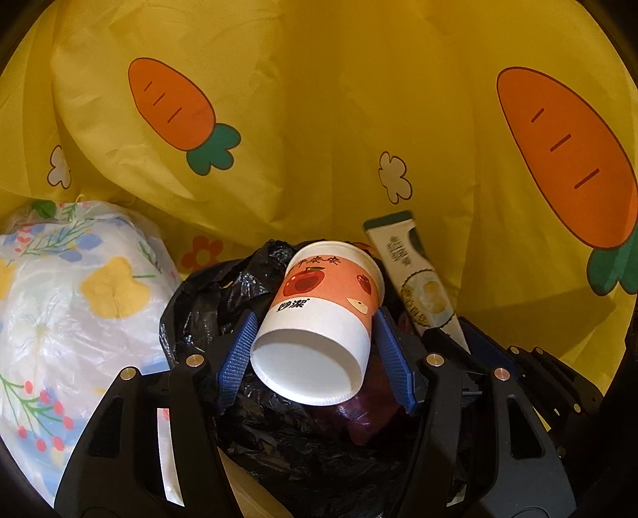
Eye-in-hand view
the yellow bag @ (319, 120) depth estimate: 10.6 in
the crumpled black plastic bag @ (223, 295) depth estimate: 6.2 in
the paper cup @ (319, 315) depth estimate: 3.8 in
